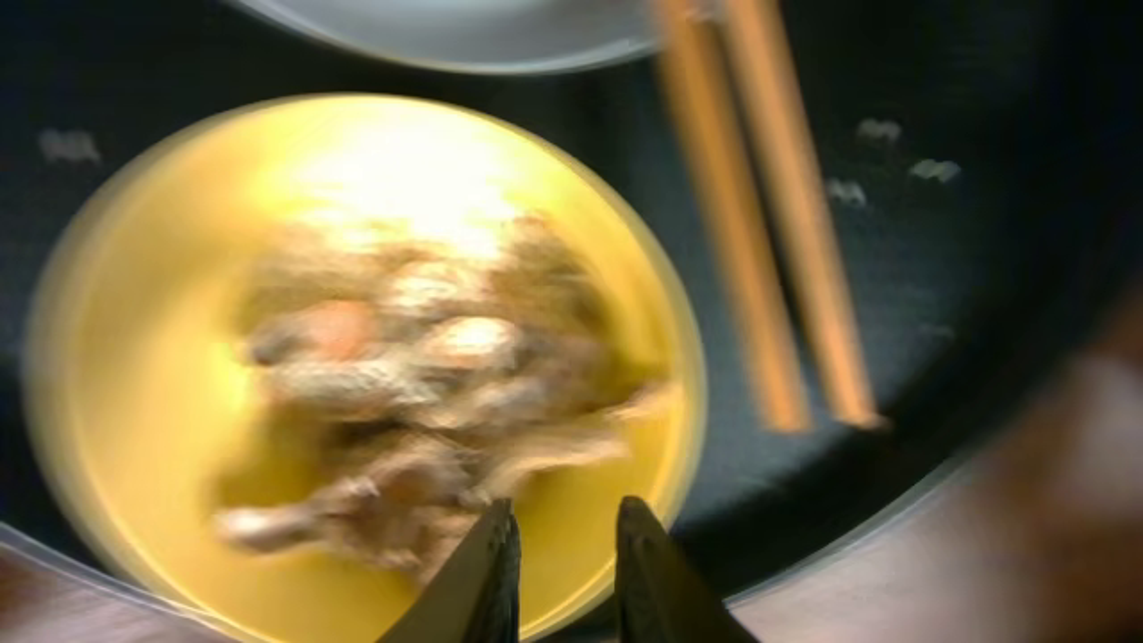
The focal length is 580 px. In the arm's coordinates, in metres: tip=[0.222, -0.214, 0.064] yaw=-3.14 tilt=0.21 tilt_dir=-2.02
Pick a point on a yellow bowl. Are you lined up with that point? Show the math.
Yellow bowl: at (156, 447)
Spot straight below the gripper: (552, 421)
Offset right in the picture ≈ -0.083 m
Offset up in the picture ≈ -0.001 m
Picture right, in the arm's axes = (cos(yaw), sin(yaw)) = (cos(-3.14), sin(-3.14)) = (-1.000, -0.002)
Picture up, in the arm's axes = (-sin(yaw), cos(yaw)) = (0.002, -1.000)
Move = offset right * picture right + offset up * picture up = -0.083 * (-1.000, -0.002) + (-0.001) * (0.002, -1.000) = (0.083, 0.001) m
Goal = tip + move = (0.222, -0.214) + (0.083, 0.001) = (0.305, -0.213) m
Distance to move = sqrt(0.083^2 + 0.001^2) = 0.083 m
Lined up (within 0.02 m)? 0.083 >= 0.02, so no
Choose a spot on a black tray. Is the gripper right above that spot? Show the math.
Black tray: at (993, 252)
Spot straight below the gripper: (552, 421)
Offset right in the picture ≈ 0.131 m
Offset up in the picture ≈ 0.035 m
Picture right, in the arm's axes = (cos(yaw), sin(yaw)) = (cos(-3.14), sin(-3.14)) = (-1.000, -0.002)
Picture up, in the arm's axes = (-sin(yaw), cos(yaw)) = (0.002, -1.000)
Move = offset right * picture right + offset up * picture up = 0.131 * (-1.000, -0.002) + 0.035 * (0.002, -1.000) = (-0.131, -0.035) m
Goal = tip + move = (0.222, -0.214) + (-0.131, -0.035) = (0.091, -0.249) m
Distance to move = sqrt((-0.131)^2 + (-0.035)^2) = 0.136 m
Lined up (within 0.02 m)? 0.136 >= 0.02, so no
